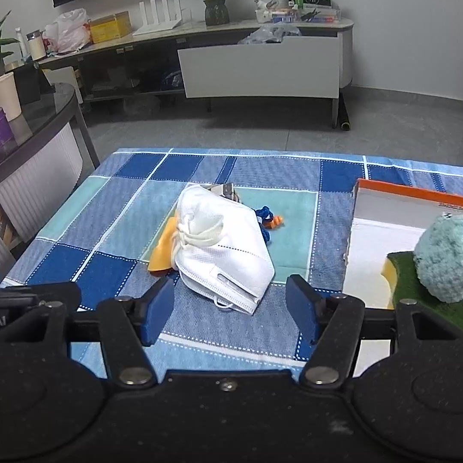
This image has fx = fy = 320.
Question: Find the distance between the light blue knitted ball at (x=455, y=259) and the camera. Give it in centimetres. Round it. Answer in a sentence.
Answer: Seen from the camera, the light blue knitted ball at (x=455, y=259) lies at a depth of 16 centimetres.

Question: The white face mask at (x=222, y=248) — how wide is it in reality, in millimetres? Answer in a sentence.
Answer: The white face mask at (x=222, y=248) is approximately 94 millimetres in width.

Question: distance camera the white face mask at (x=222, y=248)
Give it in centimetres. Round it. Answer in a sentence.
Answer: The camera sees the white face mask at (x=222, y=248) at a depth of 27 centimetres.

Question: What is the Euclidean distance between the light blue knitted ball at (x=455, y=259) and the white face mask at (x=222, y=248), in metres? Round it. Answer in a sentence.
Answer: The Euclidean distance from the light blue knitted ball at (x=455, y=259) to the white face mask at (x=222, y=248) measures 0.18 metres.

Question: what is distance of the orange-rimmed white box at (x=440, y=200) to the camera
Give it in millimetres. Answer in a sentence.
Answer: The orange-rimmed white box at (x=440, y=200) sits 268 millimetres from the camera.

